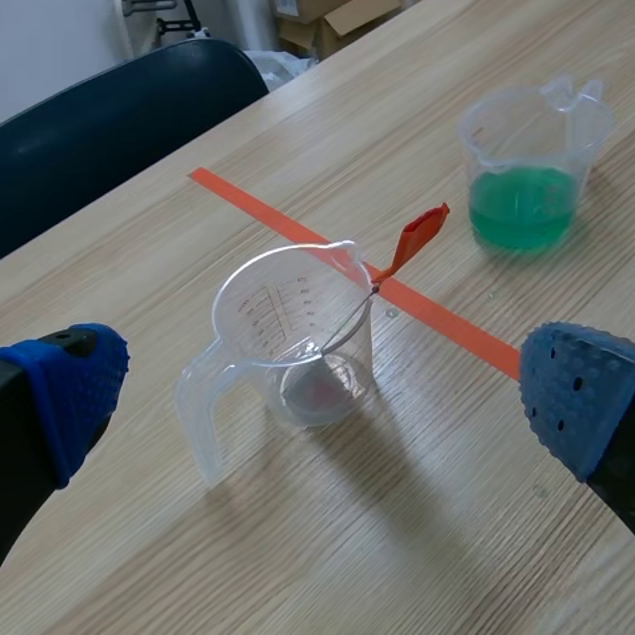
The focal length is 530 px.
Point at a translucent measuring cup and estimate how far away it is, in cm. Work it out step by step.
Location: (282, 304)
Opposite edges: (235, 272), (312, 426)
Size in the image = √((312 − 235)² + (426 − 272)²) = 172 px
Physical size ≈ 10.7 cm
Distance = focal length × physical size / size in the image = 530 × 10.7 / 172 = 33.0 cm
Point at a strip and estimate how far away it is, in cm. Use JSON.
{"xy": [442, 320], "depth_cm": 36.2}
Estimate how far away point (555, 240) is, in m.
0.384
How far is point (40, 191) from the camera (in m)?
0.629
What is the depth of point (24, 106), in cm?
128.6
